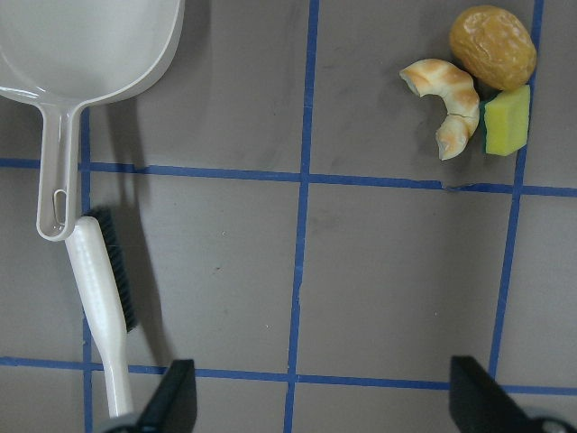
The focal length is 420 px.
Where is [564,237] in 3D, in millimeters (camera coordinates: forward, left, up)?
(470, -310, -22)

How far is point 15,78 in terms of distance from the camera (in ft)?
1.427

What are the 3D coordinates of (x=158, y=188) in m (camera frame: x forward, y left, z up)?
(0.466, 0.146, 0.032)

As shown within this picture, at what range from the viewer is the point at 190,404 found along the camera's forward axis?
139mm

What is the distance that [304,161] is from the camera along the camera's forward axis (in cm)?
46.0

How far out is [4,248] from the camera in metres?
0.477

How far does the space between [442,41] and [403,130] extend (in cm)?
9.9

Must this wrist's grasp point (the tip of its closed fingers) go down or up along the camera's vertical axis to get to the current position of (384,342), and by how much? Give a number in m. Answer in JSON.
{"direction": "down", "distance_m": 0.087}

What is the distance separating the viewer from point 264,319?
486 millimetres

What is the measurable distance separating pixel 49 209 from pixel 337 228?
11.41 inches

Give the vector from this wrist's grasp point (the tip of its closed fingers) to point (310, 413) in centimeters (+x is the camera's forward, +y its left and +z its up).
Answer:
(34.2, -1.3, -17.7)

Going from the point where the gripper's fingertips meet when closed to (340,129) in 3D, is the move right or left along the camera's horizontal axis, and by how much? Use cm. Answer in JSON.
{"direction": "right", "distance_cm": 4.3}

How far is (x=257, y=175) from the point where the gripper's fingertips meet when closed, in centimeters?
32.4

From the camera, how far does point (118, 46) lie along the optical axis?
44.3 cm

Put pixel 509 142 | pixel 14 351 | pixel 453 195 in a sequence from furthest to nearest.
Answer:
pixel 14 351
pixel 453 195
pixel 509 142

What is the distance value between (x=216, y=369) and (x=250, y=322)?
0.232 feet

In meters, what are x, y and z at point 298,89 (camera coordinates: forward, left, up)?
(0.450, -0.010, 0.138)

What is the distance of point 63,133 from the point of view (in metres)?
0.394

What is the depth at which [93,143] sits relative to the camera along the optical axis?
0.460 meters

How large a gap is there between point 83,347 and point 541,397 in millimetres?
547

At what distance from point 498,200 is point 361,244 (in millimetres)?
158

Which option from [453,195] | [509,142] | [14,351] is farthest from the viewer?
[14,351]

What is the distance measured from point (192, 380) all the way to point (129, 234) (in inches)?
14.35

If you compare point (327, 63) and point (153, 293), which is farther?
point (153, 293)

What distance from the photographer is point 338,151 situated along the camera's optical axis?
18.04 inches

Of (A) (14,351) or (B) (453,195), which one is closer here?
(B) (453,195)
